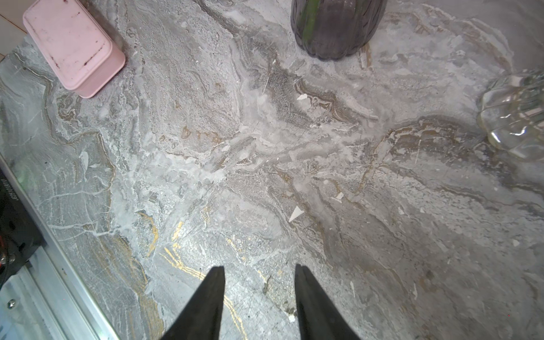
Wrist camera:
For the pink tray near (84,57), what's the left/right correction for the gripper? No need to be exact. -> left 26 centimeters
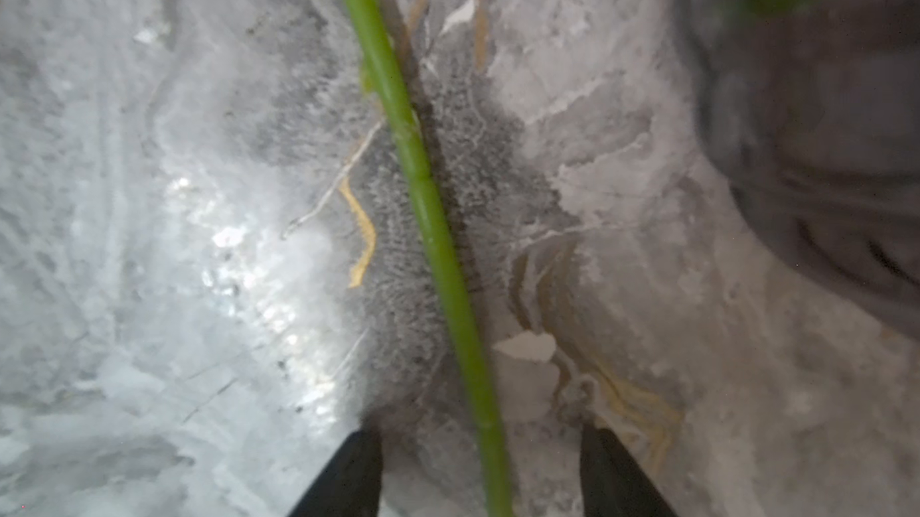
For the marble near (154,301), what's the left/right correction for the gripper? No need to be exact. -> left 7 centimeters
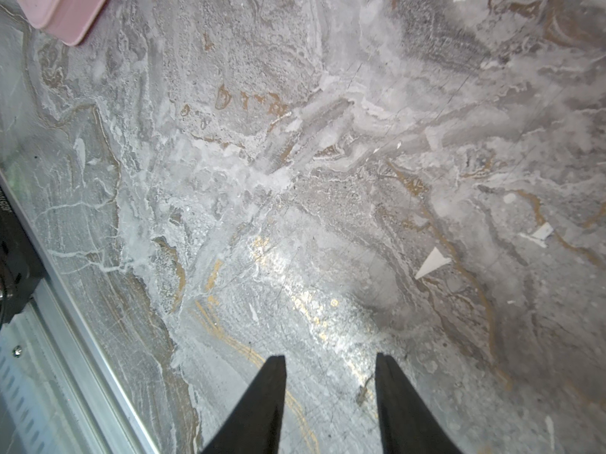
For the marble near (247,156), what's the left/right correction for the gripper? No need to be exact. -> left 6 centimeters
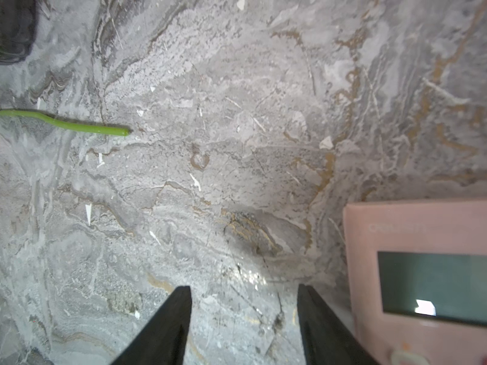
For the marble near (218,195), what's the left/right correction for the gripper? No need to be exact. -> left 2 centimeters
